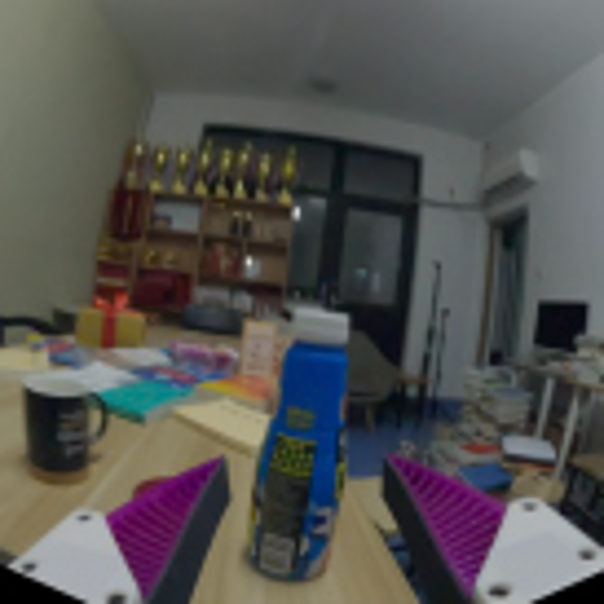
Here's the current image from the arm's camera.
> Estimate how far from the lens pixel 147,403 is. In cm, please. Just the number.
57.1
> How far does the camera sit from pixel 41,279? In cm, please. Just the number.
260.4
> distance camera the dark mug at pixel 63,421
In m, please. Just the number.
0.302
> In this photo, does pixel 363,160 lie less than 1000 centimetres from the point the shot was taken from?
yes
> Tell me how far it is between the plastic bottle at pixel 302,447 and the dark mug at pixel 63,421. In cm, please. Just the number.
24.9
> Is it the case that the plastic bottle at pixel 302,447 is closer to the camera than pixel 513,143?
yes
